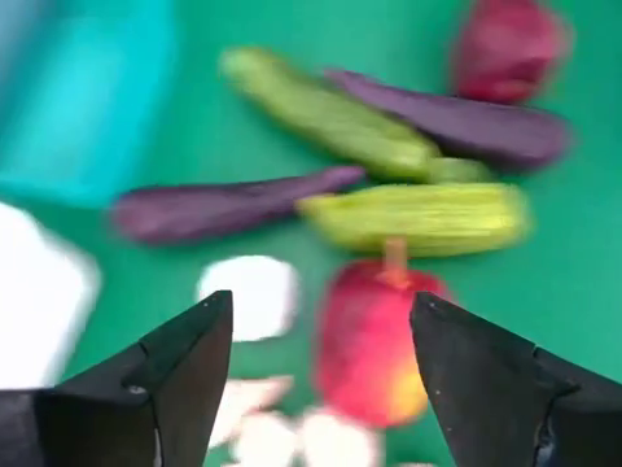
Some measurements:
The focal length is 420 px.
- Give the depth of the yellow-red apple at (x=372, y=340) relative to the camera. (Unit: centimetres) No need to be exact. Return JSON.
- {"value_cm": 21}
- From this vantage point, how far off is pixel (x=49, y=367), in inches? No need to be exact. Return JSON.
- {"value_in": 10}
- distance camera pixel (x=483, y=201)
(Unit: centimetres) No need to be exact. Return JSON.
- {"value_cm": 25}
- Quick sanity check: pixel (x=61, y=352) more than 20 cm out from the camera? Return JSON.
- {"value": true}
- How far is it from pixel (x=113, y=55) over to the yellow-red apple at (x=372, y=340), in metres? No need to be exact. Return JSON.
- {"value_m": 0.31}
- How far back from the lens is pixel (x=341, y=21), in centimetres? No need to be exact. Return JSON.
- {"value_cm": 34}
